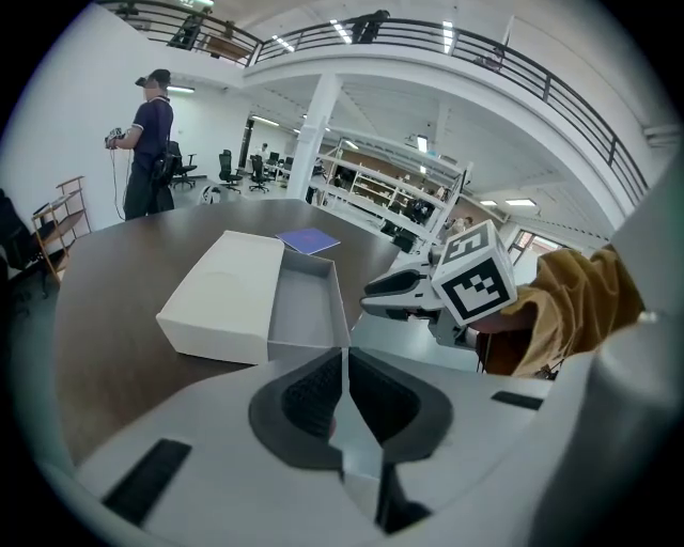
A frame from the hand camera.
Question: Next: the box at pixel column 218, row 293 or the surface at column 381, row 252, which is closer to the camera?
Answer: The box at pixel column 218, row 293.

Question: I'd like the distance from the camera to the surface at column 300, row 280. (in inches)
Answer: Maybe 15.3in.

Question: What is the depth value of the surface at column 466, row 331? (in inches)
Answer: That's 7.1in.

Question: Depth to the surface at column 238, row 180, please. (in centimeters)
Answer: Its depth is about 387.2cm.

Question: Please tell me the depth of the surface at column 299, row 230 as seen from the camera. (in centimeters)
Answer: I'd estimate 64.9cm.

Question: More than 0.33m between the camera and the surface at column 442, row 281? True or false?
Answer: false

